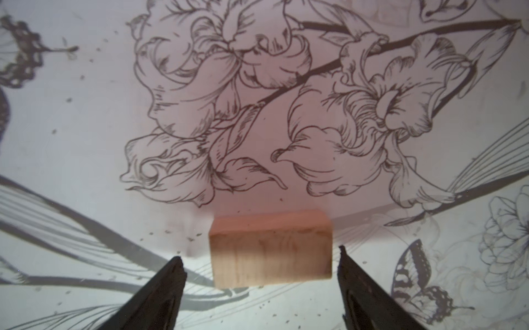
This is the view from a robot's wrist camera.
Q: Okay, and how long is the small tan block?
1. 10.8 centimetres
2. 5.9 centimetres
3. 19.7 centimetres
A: 2
